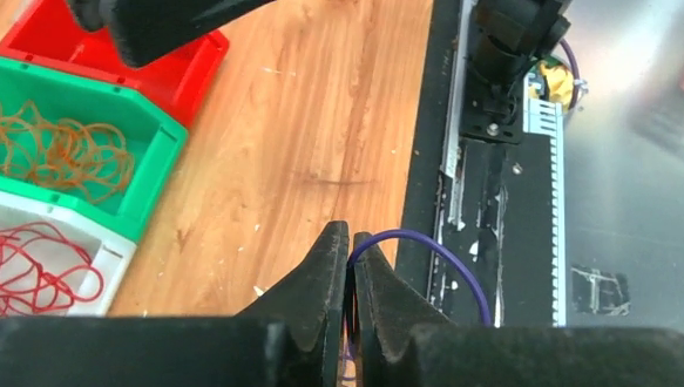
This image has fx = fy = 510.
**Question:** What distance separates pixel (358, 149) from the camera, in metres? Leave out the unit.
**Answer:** 0.541

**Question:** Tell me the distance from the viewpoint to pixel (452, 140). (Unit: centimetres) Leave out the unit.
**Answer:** 55.5

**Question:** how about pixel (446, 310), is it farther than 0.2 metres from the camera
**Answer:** yes

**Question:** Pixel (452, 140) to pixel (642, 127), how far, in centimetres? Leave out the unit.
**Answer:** 23.5

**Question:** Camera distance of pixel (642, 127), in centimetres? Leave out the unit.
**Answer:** 58.3

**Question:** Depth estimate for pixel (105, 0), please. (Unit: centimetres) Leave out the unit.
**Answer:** 7.9

